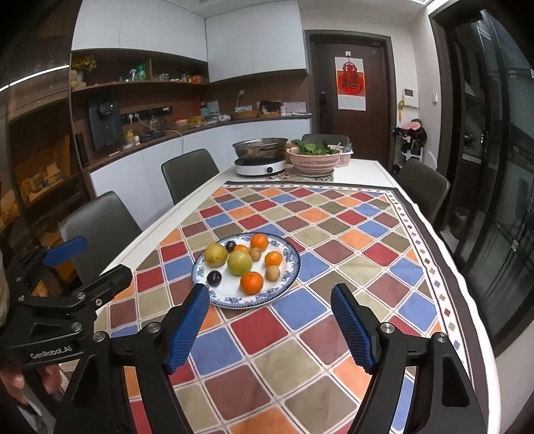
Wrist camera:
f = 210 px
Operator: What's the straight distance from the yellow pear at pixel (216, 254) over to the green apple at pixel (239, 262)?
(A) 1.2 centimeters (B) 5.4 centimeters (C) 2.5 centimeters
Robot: (B) 5.4 centimeters
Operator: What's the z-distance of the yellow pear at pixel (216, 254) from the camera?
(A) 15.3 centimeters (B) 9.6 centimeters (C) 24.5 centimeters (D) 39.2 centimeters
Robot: (D) 39.2 centimeters
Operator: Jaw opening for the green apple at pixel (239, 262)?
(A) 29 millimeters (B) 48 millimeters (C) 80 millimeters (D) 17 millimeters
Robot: (B) 48 millimeters
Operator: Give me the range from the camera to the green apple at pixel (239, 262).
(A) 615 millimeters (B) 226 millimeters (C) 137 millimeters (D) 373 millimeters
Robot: (D) 373 millimeters
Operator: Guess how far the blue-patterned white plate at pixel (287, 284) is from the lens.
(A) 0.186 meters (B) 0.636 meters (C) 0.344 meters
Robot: (C) 0.344 meters
